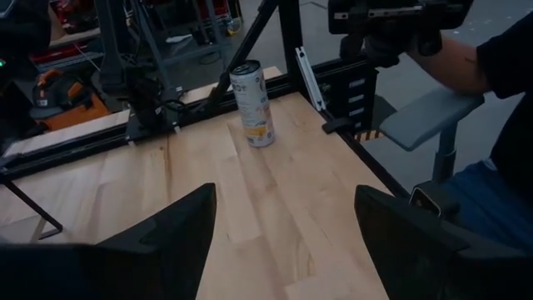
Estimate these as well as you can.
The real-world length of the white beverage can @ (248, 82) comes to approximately 158 mm.
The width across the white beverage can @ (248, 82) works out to 55 mm.
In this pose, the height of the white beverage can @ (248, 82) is 156 mm.
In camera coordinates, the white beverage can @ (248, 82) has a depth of 441 mm.
